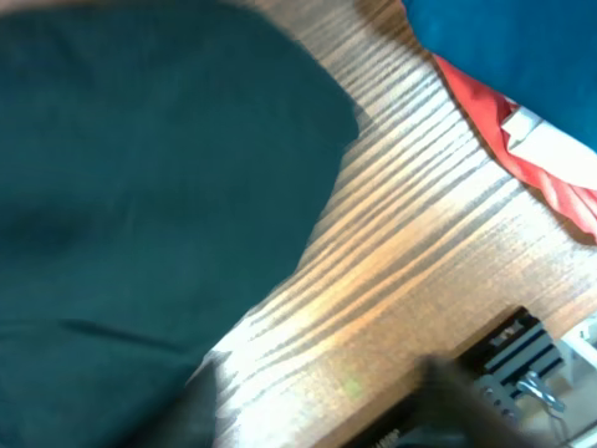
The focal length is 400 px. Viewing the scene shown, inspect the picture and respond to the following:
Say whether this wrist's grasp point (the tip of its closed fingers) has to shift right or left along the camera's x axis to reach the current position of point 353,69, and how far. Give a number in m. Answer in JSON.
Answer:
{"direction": "right", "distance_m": 0.020}

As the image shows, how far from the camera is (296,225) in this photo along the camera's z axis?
0.722 ft

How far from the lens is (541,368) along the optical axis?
286 millimetres

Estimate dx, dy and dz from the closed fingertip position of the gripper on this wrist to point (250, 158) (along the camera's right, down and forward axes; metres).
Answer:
(-0.030, -0.066, 0.104)

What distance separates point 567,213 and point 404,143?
0.125 metres

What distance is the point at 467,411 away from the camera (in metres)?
0.063

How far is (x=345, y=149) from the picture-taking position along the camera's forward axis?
21.5 cm

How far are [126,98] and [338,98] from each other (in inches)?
3.85

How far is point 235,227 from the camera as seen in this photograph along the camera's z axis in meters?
0.209

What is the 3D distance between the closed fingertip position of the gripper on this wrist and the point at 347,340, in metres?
0.179

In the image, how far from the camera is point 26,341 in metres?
0.196

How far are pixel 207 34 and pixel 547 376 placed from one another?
1.056 feet

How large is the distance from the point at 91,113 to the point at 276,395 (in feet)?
0.662

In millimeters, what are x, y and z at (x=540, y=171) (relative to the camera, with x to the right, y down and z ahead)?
(144, -31, 228)

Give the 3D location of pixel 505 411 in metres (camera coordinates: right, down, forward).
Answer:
(0.150, 0.136, 0.280)

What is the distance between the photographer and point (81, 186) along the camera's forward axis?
18.7 cm

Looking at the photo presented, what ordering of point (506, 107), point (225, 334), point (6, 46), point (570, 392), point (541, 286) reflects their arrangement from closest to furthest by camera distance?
point (6, 46)
point (506, 107)
point (225, 334)
point (541, 286)
point (570, 392)

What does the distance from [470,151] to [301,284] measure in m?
0.127

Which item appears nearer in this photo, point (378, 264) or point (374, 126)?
point (374, 126)

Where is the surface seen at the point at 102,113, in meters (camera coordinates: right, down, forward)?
(-0.083, -0.047, 0.178)

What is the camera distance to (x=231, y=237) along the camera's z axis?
21.0cm

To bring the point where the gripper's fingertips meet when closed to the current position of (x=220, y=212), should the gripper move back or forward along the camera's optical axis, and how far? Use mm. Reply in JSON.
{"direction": "forward", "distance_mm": 110}

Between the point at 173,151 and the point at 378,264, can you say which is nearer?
the point at 173,151

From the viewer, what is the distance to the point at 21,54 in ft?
0.544

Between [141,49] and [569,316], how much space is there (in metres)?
0.337

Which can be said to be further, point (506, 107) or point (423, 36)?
point (506, 107)

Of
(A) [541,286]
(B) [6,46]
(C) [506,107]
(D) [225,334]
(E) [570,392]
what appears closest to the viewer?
(B) [6,46]
